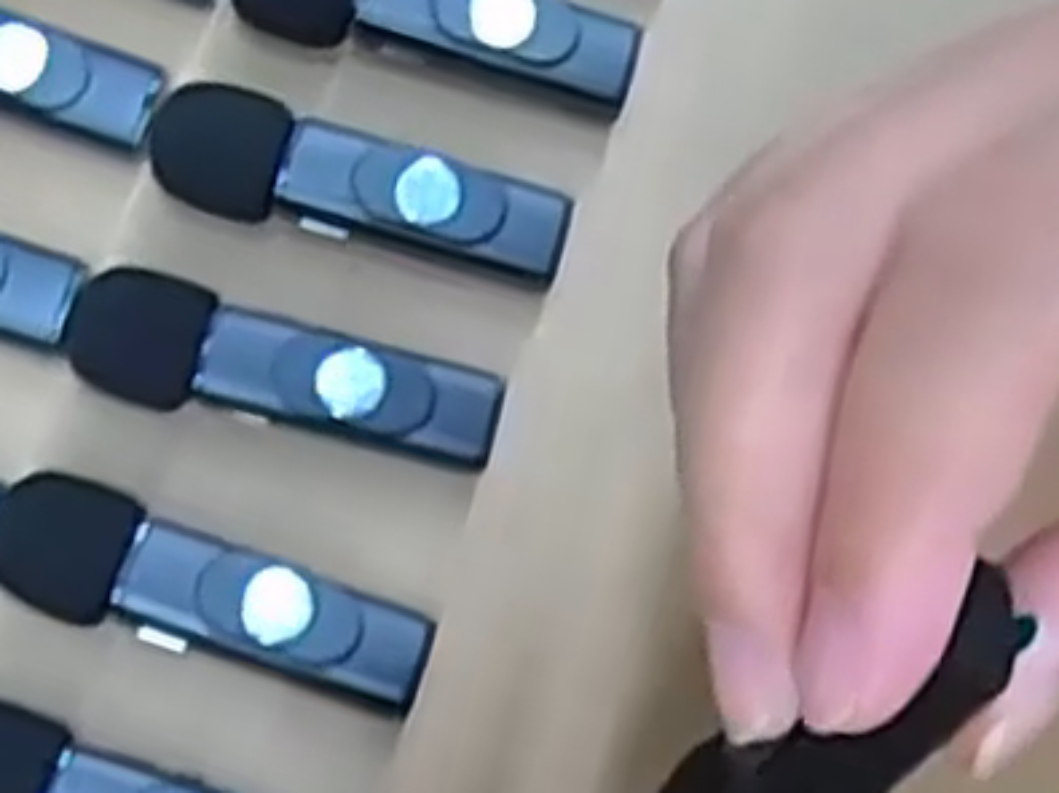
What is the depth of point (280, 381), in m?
0.261
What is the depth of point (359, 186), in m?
0.269
